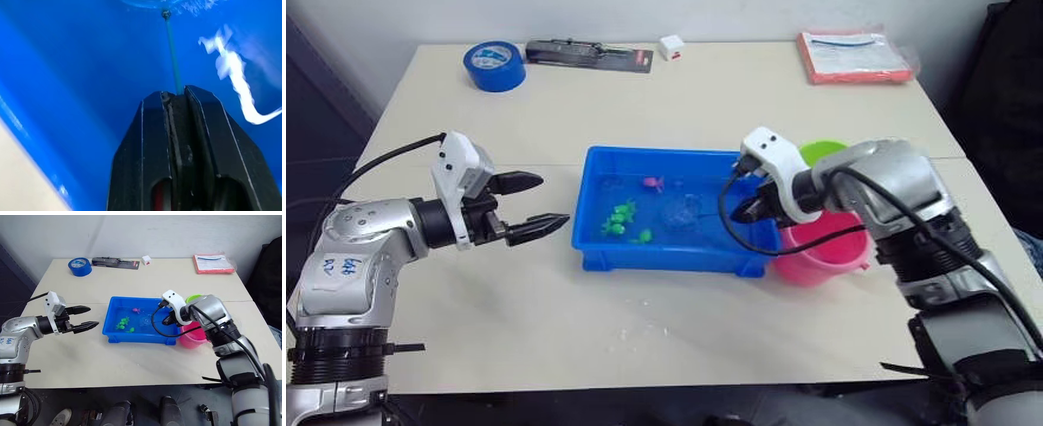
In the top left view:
Is the spot at pixel (x=227, y=91) more in the foreground than the spot at pixel (x=37, y=150)? No
Is the spot at pixel (x=199, y=210) more in the foreground than the spot at pixel (x=222, y=10)? Yes
what is distance between the spot at pixel (x=193, y=121) and the spot at pixel (x=222, y=10)
Use cm. About 10.8 cm
Estimate the true distance between the spot at pixel (x=37, y=150) and the spot at pixel (x=227, y=91). Use cm. About 10.4 cm
How far does the spot at pixel (x=164, y=109) lie from the point of view of this shot? Use cm. About 7.4 cm
What's the camera depth reading for the spot at pixel (x=193, y=121)? Use cm. About 7.1 cm
please estimate depth for the spot at pixel (x=152, y=122)
Use cm. About 6.8 cm
